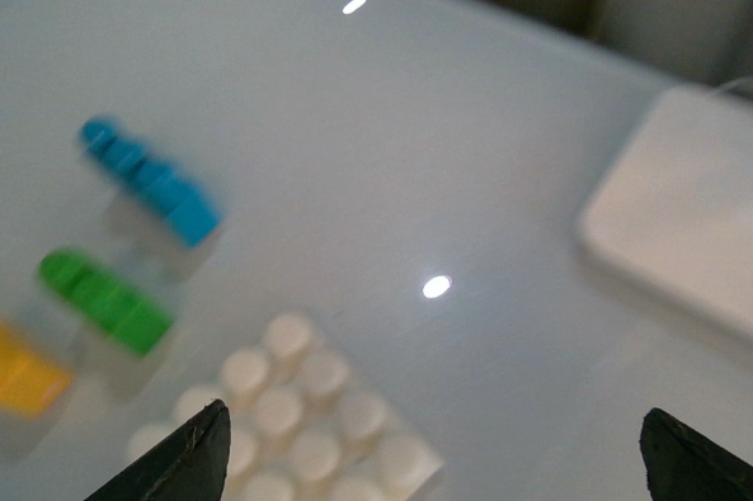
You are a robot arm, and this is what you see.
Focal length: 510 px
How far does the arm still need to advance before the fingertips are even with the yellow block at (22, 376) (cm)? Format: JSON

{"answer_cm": 15.6}

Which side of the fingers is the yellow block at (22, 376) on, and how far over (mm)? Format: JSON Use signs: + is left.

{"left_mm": 222}

